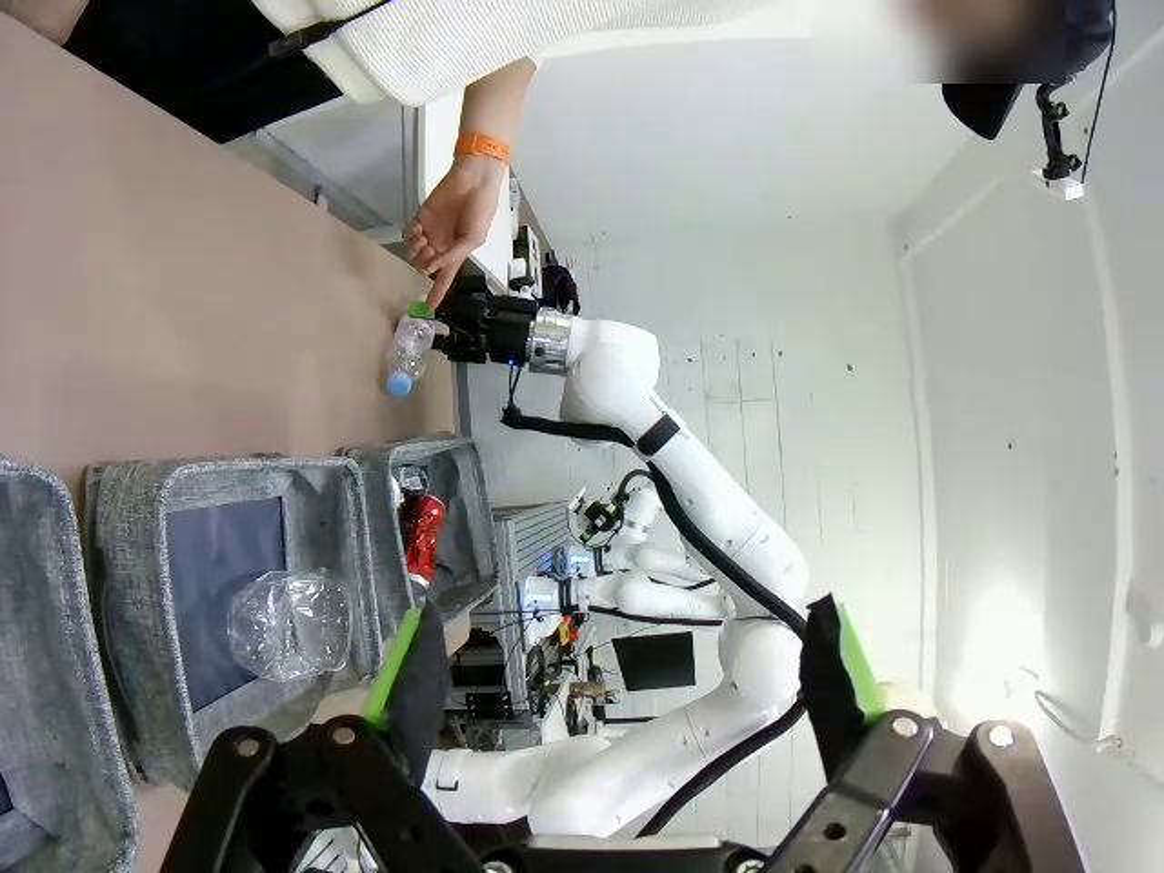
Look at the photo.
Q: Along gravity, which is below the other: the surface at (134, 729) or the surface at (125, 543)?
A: surface at (134, 729)
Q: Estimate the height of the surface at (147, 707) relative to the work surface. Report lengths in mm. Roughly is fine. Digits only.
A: 46
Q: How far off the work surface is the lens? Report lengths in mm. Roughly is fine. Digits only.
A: 379
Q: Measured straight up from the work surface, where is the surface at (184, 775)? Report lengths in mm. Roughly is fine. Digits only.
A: 62
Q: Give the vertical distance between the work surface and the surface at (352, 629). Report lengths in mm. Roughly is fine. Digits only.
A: 53
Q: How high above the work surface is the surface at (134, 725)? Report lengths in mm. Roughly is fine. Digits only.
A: 26
